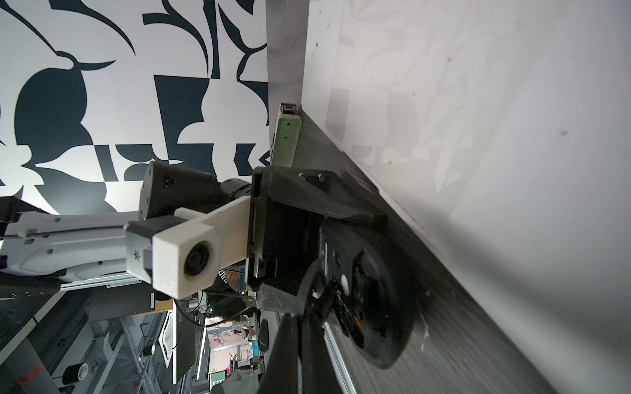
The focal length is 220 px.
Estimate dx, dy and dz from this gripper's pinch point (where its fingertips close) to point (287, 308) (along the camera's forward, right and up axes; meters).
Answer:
(0.065, -0.013, -0.023)

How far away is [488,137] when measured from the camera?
68 millimetres

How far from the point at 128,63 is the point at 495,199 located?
29.81 inches

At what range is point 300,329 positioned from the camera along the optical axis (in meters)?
0.085

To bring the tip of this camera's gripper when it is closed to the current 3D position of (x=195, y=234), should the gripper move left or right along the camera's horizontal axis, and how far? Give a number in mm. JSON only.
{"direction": "left", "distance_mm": 62}

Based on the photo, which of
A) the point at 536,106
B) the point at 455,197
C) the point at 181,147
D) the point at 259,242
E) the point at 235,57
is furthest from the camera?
the point at 181,147

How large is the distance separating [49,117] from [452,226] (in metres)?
0.844

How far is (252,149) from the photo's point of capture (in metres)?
0.702

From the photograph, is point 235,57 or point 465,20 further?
point 235,57

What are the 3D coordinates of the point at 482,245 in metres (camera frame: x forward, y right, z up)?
(0.073, 0.060, -0.014)

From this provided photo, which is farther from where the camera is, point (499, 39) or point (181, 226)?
point (181, 226)

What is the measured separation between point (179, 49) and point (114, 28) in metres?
0.136

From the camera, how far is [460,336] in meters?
0.089

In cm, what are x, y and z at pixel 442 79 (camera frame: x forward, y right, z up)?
(8.3, 5.2, 4.2)

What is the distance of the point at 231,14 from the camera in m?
0.566

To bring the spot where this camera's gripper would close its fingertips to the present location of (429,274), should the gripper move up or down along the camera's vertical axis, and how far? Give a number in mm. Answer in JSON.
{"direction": "up", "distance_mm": 18}

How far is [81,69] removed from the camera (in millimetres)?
526

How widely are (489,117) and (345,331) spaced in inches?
4.29

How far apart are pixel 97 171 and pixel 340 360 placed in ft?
2.632

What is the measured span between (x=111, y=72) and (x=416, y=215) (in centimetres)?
75.0

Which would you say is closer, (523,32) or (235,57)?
(523,32)

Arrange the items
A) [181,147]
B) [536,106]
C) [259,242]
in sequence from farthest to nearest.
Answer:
[181,147] → [259,242] → [536,106]

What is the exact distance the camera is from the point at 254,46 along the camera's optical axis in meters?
0.605

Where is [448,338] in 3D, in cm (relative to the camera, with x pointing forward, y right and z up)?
(9.4, 6.2, -5.6)

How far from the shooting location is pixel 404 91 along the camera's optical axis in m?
0.102

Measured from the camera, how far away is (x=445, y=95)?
82 mm

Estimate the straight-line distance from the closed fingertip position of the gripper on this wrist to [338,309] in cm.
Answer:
3.3
